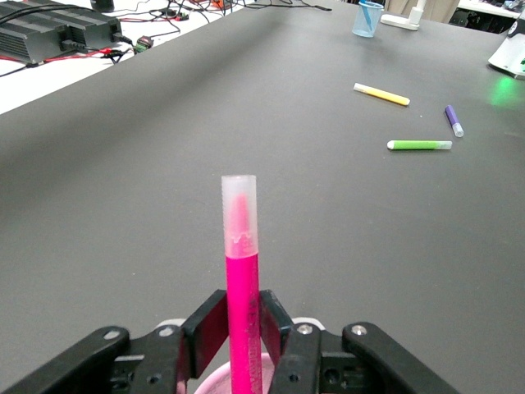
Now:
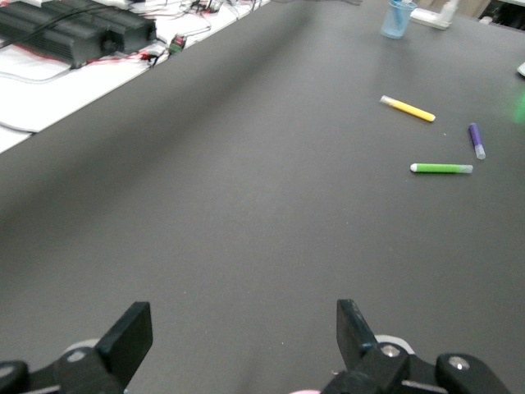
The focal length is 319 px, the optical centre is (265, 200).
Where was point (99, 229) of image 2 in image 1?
[40, 213]
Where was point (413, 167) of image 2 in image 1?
[390, 144]
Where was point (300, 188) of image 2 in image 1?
[270, 167]
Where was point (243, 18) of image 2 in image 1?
[213, 22]
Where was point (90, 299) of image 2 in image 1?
[19, 285]
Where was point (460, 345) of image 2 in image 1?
[454, 315]
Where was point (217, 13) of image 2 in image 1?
[188, 19]
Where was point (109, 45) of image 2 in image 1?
[69, 44]
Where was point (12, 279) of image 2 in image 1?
out of view
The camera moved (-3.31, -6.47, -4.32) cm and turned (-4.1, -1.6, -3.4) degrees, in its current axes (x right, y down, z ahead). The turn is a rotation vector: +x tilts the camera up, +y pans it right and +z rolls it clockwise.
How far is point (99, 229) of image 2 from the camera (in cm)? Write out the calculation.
Match in image 1: (40, 213)
Lens distortion: small
With the camera's turn undone = (40, 213) rotated by (4.1, 1.6, 3.4) degrees = (53, 177)
Shift in y = 177 - 229 = -52 px
Pixels from centre = 177 - 200 = -23 px
Depth = (focal length * move down - pixels from centre * move ahead) / shift = (319 * (-6.47) - (-23) * (-4.32)) / (-52) = (-2063.93 - 99.36) / (-52) = -2163.29 / (-52) = 41.6 cm
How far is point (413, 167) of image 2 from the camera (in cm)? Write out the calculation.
Match in image 1: (390, 144)
Lens distortion: small
With the camera's turn undone = (390, 144) rotated by (4.1, 1.6, 3.4) degrees = (406, 127)
Shift in y = 127 - 167 = -40 px
Pixels from centre = 127 - 200 = -73 px
Depth = (focal length * move down - pixels from centre * move ahead) / shift = (319 * (-6.47) - (-73) * (-4.32)) / (-40) = (-2063.93 - 315.36) / (-40) = -2379.29 / (-40) = 59.5 cm
